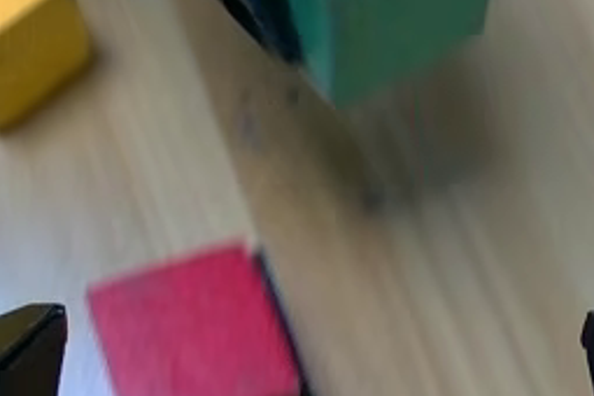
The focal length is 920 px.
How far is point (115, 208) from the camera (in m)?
0.275
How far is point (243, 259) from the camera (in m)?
0.222
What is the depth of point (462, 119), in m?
0.286
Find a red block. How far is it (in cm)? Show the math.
Position in the image: (201, 364)
Edge pixels: (115, 384), (284, 333)
Apparent size = √((284 - 115)² + (384 - 333)²) = 177 px
Real size ≈ 4.1 cm
Depth = focal length × real size / apparent size = 920 × 4.1 / 177 = 21.3 cm
